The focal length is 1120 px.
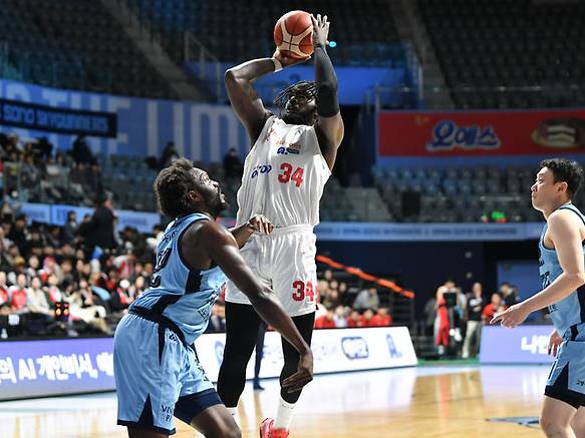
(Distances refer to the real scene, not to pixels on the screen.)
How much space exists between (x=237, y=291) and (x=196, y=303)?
4.99 ft

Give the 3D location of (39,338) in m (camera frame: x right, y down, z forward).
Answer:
(-2.98, 1.41, 13.25)

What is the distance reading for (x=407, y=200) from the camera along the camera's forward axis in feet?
91.8

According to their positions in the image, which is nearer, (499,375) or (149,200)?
(499,375)

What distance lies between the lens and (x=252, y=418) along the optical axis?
33.9 ft

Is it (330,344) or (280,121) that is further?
(330,344)

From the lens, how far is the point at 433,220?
28.3 meters

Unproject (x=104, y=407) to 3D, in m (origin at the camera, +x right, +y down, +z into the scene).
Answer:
(-1.98, 1.99, 11.86)

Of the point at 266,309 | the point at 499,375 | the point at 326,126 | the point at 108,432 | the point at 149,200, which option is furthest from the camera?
the point at 149,200

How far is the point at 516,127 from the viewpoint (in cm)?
3052

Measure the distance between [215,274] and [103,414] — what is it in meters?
6.45

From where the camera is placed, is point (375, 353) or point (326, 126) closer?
point (326, 126)

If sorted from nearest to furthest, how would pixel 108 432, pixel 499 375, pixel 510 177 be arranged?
1. pixel 108 432
2. pixel 499 375
3. pixel 510 177

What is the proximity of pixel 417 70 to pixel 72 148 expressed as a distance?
1055cm

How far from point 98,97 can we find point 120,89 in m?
0.91

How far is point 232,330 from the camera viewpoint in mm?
6615

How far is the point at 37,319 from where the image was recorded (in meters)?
15.4

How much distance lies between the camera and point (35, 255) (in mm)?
17676

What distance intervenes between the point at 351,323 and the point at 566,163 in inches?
622

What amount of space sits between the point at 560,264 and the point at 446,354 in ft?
57.1

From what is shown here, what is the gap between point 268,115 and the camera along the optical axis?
7.02 m

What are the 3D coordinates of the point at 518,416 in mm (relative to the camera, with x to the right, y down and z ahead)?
(2099, 1838, 10443)

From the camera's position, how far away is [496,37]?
32.2 metres
